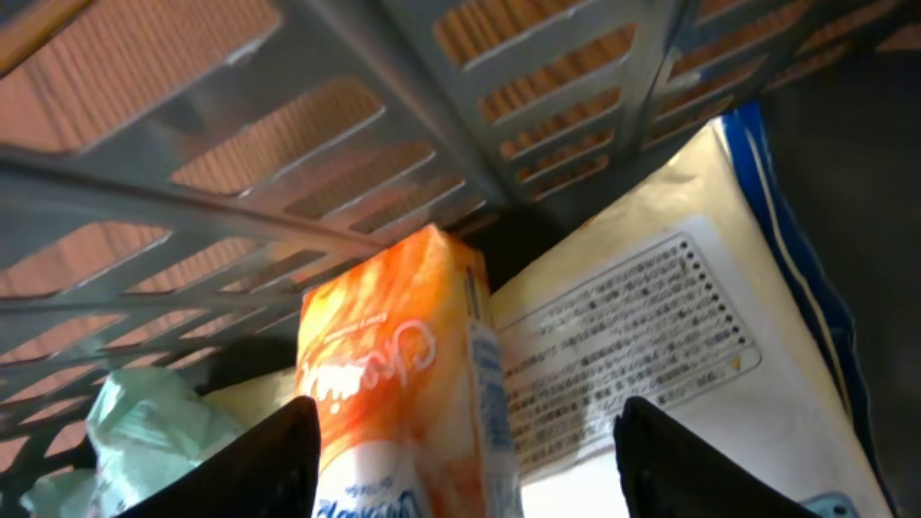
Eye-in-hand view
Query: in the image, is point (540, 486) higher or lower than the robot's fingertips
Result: lower
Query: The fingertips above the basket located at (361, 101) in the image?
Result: nope
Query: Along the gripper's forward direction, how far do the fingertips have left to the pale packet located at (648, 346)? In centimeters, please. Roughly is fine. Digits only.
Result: 2
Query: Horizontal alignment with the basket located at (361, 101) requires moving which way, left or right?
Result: left
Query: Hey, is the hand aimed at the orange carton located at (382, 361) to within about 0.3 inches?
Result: nope
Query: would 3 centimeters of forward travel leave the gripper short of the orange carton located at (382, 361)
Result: nope
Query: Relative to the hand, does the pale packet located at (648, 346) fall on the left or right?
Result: right
